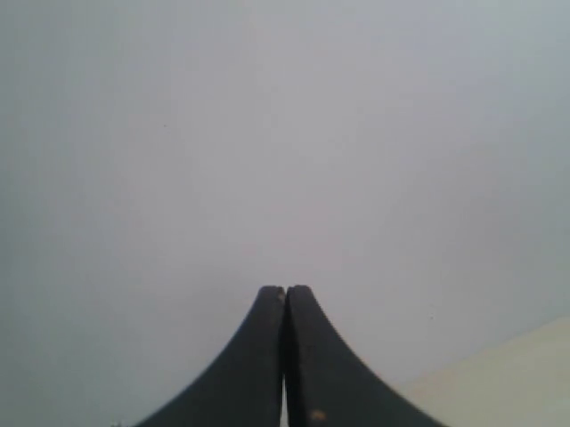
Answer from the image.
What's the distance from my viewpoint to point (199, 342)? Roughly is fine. ~69 cm
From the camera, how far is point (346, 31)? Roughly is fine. ~61 cm
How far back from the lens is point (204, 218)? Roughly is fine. ~66 cm
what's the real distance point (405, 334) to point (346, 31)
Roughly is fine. ~46 cm
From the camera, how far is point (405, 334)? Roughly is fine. ~68 cm
